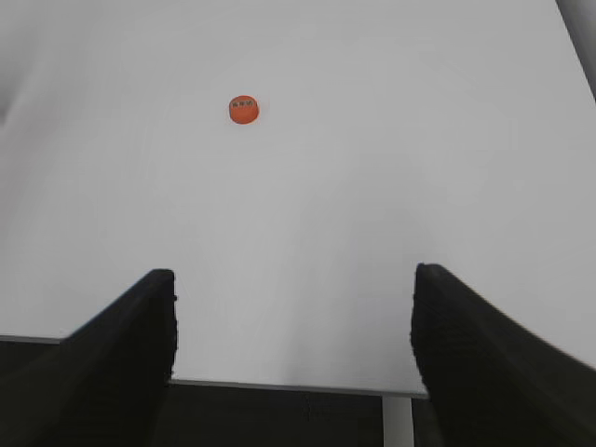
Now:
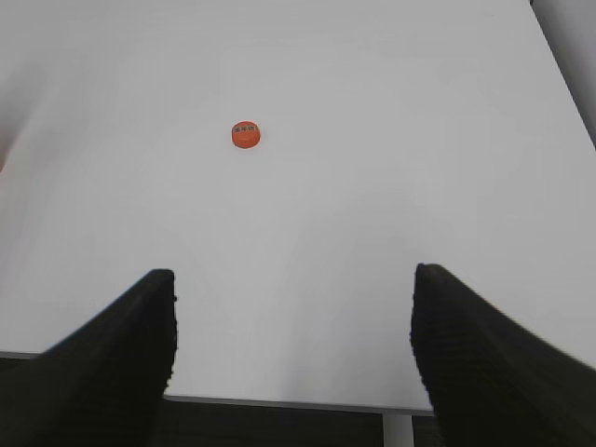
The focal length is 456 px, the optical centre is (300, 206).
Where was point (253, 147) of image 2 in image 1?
[252, 123]
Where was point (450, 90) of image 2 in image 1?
[456, 62]
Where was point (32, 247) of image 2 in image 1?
[27, 229]
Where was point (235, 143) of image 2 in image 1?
[232, 119]
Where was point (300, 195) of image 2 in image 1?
[300, 174]
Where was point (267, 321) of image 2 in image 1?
[267, 305]
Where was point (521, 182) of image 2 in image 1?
[528, 159]
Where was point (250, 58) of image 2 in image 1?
[247, 27]
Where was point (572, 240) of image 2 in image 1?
[577, 221]
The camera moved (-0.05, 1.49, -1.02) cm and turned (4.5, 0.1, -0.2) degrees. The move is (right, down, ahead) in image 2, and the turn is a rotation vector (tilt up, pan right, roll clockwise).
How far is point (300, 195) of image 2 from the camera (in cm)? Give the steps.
In image 1: (300, 174)
Lens distortion: small
Corrected for the turn = (300, 174) rotated by (-4.5, -0.1, 0.2) degrees = (299, 210)
Shift in y = 210 - 195 = 15 px
Pixels from centre = 210 - 206 = 4 px
Depth = (focal length * move down - pixels from centre * move ahead) / shift = (456 * 1.49 - 4 * (-1.02)) / 15 = (679.44 - (-4.08)) / 15 = 683.52 / 15 = 45.6 cm
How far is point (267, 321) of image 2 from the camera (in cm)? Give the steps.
In image 1: (267, 305)
Lens distortion: small
Corrected for the turn = (267, 305) rotated by (-4.5, -0.1, 0.2) degrees = (265, 343)
Shift in y = 343 - 321 = 22 px
Pixels from centre = 343 - 206 = 137 px
Depth = (focal length * move down - pixels from centre * move ahead) / shift = (456 * 1.49 - 137 * (-1.02)) / 22 = (679.44 - (-139.74)) / 22 = 819.18 / 22 = 37.2 cm
